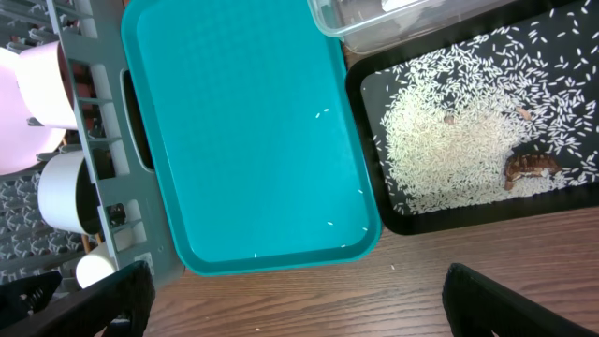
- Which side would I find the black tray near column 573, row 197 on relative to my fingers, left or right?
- Right
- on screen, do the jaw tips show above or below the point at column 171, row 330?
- Above
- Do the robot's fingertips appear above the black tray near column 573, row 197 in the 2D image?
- No
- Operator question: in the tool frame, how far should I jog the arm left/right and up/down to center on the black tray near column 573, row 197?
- Right 0.255 m / down 0.070 m
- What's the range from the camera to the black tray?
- Around 0.278 m
